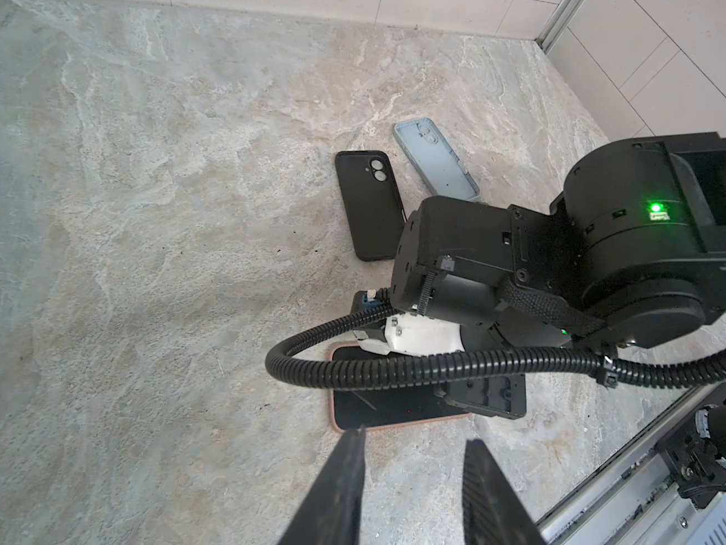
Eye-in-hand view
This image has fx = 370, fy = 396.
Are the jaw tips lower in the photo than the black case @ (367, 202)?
Yes.
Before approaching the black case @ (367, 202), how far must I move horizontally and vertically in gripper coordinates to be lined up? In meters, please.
Left 0.050 meters, then down 0.088 meters.
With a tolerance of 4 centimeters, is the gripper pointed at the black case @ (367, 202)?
No.
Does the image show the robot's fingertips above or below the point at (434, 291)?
Below.
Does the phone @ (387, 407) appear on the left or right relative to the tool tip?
Left.
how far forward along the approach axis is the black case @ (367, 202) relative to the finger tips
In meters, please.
0.373 meters.
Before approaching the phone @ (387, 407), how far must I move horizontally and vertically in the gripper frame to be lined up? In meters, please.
Left 0.020 meters, then down 0.211 meters.
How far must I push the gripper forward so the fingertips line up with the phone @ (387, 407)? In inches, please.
7.4 inches.
